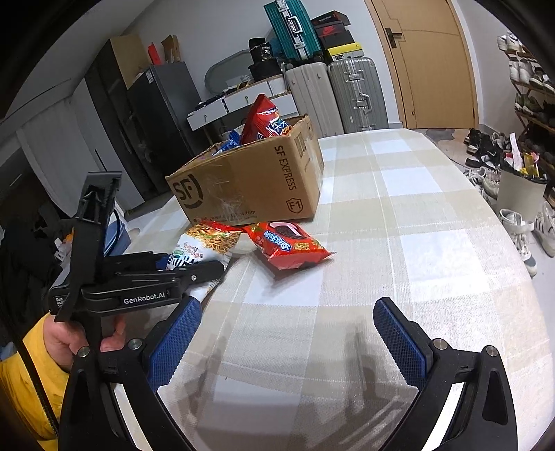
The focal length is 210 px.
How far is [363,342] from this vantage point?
144mm

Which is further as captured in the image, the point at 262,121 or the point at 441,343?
the point at 262,121

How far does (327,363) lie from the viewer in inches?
5.57

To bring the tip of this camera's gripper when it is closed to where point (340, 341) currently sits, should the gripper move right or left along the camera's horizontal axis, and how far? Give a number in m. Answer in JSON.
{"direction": "right", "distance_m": 0.040}

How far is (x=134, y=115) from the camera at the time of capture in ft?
5.650

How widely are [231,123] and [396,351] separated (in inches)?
88.62

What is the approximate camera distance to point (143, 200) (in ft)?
8.971

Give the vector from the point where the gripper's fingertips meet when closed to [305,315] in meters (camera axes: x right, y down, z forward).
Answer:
(0.014, 0.030, 0.052)

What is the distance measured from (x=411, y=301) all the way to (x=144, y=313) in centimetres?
33.7

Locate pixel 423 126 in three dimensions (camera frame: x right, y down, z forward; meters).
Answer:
(1.450, -1.233, 1.714)

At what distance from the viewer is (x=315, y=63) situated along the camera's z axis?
3.935ft

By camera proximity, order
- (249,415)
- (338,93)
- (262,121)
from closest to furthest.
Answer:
1. (249,415)
2. (262,121)
3. (338,93)

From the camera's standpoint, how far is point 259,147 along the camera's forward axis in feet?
0.733

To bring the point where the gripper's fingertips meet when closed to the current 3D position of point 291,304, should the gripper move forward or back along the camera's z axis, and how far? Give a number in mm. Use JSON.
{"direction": "forward", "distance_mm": 65}

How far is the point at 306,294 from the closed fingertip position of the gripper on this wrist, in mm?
72

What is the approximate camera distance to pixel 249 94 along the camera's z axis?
1479mm

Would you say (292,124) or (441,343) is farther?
(292,124)

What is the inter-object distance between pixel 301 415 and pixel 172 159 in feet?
8.645

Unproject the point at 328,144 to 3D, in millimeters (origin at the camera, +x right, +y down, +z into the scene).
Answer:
(100, -240, 487)

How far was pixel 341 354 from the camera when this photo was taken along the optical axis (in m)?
0.143

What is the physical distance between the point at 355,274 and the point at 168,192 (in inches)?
117.87

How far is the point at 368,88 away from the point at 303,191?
61.97 inches

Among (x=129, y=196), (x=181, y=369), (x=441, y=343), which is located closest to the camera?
(x=441, y=343)

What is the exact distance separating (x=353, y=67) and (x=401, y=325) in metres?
1.741

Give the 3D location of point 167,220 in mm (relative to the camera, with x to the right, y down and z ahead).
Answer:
(-309, -54, 479)

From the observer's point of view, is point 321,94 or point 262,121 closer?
point 262,121

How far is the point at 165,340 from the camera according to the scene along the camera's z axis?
72 mm
